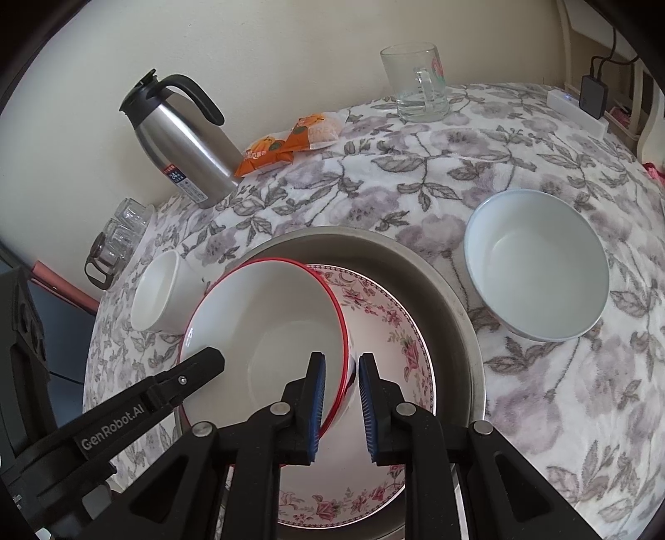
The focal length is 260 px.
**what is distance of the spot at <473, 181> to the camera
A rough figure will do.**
~219 millimeters

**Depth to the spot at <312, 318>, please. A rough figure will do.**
~162 millimeters

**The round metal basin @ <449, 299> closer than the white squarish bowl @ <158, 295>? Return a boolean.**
true

